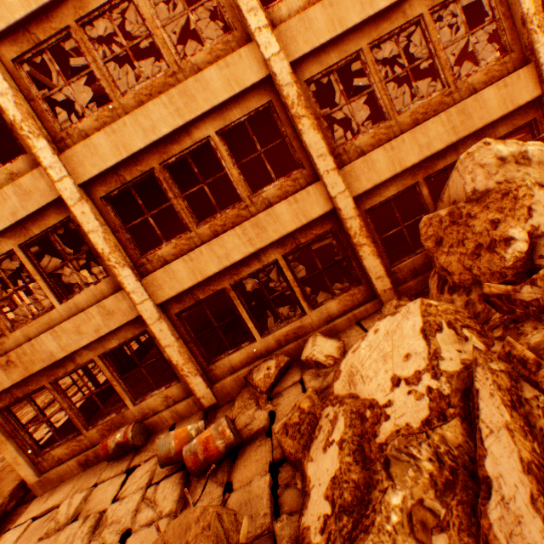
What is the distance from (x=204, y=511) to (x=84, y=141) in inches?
260

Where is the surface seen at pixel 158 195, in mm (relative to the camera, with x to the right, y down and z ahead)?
(-4341, -2910, 10406)

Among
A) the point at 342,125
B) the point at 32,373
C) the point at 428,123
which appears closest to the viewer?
the point at 428,123

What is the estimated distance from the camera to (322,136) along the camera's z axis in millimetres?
5703

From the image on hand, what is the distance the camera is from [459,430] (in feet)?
7.98

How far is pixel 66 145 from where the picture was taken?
570 centimetres

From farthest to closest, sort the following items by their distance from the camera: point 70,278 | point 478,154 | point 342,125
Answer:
point 342,125 > point 70,278 > point 478,154

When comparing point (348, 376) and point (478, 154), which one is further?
point (478, 154)

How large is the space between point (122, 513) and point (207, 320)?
28.9ft

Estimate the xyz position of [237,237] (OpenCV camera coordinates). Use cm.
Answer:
(-77, -77, 606)

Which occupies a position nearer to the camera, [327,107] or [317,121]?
[317,121]

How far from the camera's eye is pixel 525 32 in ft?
18.3

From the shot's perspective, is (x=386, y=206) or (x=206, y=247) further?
(x=386, y=206)

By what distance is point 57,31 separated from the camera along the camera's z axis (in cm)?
534

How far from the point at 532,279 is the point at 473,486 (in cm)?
206

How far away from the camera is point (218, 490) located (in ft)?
14.2

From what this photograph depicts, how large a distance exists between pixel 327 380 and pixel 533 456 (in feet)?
11.0

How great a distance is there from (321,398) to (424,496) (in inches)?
99.9

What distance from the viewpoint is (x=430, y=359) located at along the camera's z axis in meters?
3.03

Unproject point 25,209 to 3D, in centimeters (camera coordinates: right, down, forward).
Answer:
(-523, -132, 577)

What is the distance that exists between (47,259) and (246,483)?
1102cm

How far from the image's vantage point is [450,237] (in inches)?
186

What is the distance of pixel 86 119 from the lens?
18.6 ft
